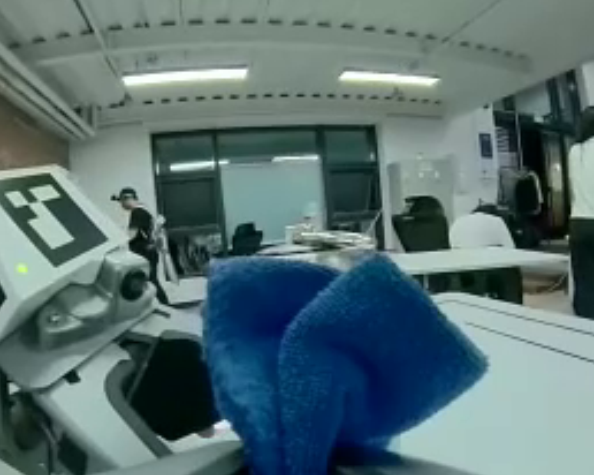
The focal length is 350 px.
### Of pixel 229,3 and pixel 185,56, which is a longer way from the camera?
pixel 185,56

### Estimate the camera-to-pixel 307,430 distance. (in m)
0.09

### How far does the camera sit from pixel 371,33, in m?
3.23

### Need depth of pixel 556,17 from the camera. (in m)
2.66

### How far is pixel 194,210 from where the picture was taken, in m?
4.44

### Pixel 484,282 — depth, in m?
1.76

